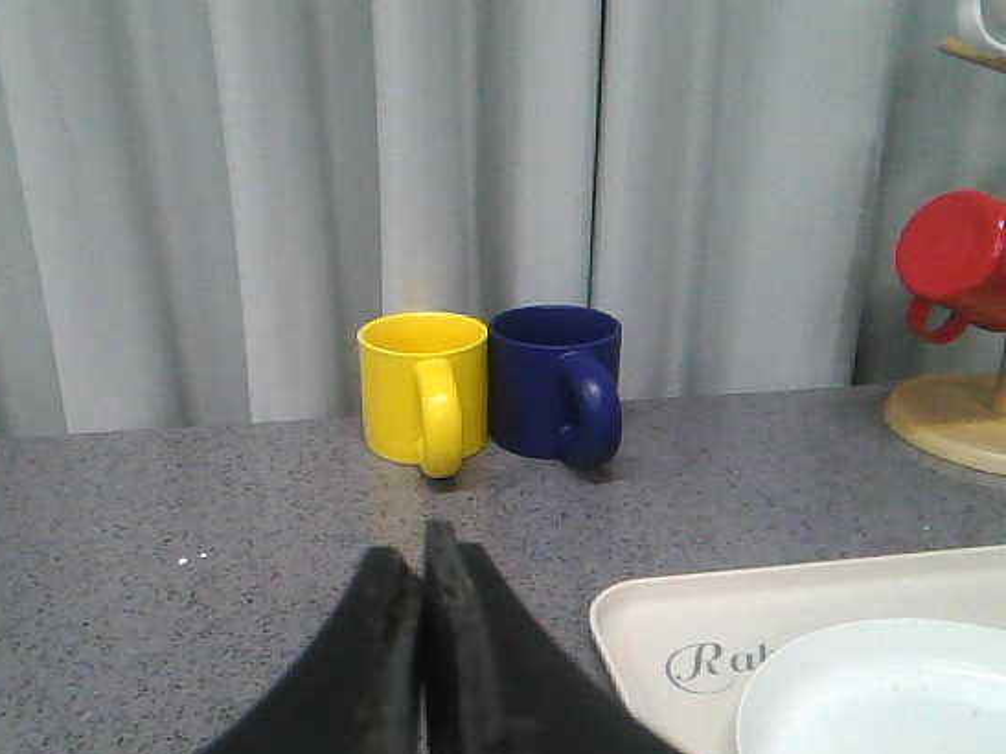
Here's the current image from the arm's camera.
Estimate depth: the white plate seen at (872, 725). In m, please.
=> ~0.371 m
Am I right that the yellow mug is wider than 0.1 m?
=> No
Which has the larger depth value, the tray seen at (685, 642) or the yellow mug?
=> The yellow mug
